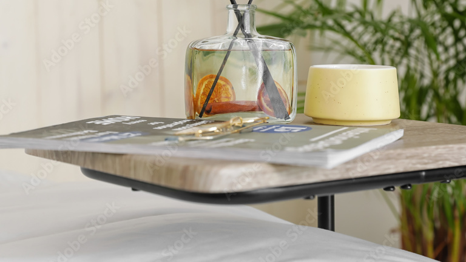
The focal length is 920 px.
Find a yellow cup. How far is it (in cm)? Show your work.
Location: (352, 94)
Endpoints: (306, 94), (397, 96)
Apparent size = √((397 - 306)² + (96 - 94)²) = 91 px
Real size ≈ 8.0 cm
Distance = focal length · real size / apparent size = 920 · 8.0 / 91 = 80.9 cm
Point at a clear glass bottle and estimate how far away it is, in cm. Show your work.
Location: (241, 73)
Endpoints: (186, 70), (295, 75)
Apparent size = √((295 - 186)² + (75 - 70)²) = 109 px
Real size ≈ 9.6 cm
Distance = focal length · real size / apparent size = 920 · 9.6 / 109 = 81.0 cm
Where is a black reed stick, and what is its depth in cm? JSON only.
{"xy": [256, 55], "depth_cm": 79.9}
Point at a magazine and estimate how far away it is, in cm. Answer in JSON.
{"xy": [216, 148], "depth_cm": 63.0}
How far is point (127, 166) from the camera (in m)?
0.641
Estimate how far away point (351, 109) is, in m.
0.803
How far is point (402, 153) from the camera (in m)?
0.673
